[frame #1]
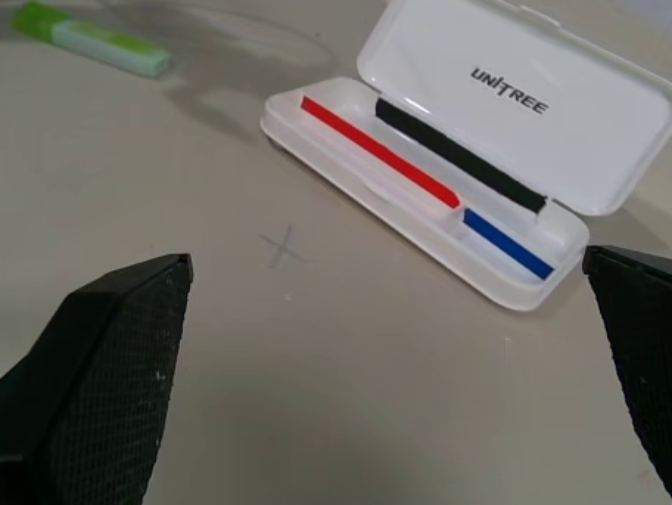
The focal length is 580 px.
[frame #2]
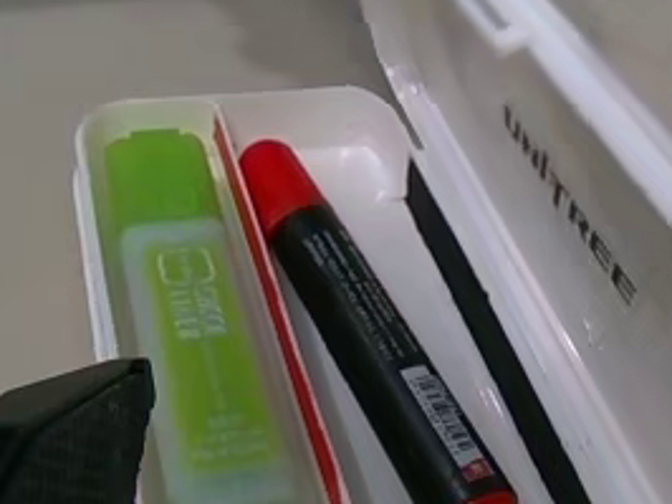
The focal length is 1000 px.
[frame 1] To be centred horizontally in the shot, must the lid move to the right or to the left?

Left

